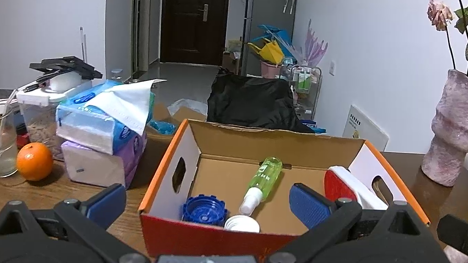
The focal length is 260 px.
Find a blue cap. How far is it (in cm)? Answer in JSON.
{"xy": [206, 210], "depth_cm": 30.9}
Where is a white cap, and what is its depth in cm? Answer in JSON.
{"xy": [254, 196], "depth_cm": 32.7}
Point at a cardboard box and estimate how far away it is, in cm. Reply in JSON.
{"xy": [210, 159], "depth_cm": 44.8}
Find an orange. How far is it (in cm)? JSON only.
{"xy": [35, 160], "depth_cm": 32.2}
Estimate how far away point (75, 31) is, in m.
2.33
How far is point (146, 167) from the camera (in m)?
0.41
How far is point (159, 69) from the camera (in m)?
4.14
